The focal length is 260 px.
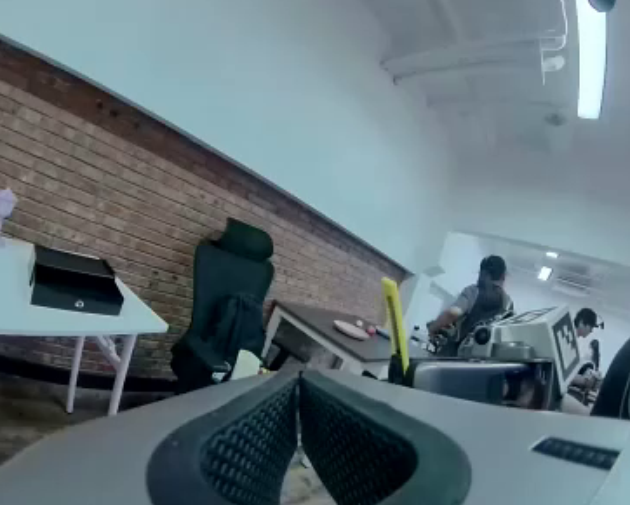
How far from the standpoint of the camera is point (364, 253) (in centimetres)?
245.6

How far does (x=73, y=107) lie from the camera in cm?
75.1

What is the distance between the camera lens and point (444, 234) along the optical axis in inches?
125.20

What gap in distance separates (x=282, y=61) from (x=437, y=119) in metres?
2.167

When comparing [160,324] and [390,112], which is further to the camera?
[390,112]

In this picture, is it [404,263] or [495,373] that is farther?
[404,263]

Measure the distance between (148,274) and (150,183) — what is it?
0.456 m

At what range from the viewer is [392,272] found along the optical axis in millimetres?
2972

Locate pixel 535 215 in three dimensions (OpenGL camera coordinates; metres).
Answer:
(2.397, 0.384, -2.421)

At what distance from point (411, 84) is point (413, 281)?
2187 millimetres

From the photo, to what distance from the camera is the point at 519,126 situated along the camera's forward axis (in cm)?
226.5

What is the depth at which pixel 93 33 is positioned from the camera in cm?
62.3

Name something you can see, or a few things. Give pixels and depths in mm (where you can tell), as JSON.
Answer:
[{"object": "box", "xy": [77, 281], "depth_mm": 573}, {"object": "knife", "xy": [392, 317]}]

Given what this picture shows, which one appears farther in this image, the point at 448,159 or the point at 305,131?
the point at 448,159

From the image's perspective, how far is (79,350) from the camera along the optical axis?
0.811 meters

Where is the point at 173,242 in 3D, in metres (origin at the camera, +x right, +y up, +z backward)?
(-0.725, 0.046, -1.231)

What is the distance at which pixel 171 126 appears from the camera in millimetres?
998

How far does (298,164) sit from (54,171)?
4.095 feet
